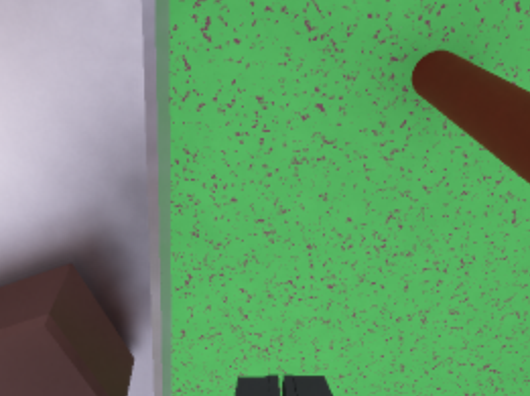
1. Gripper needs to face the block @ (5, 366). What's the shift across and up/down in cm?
left by 5.5 and up by 1.6
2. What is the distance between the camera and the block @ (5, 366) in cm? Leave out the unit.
9.4
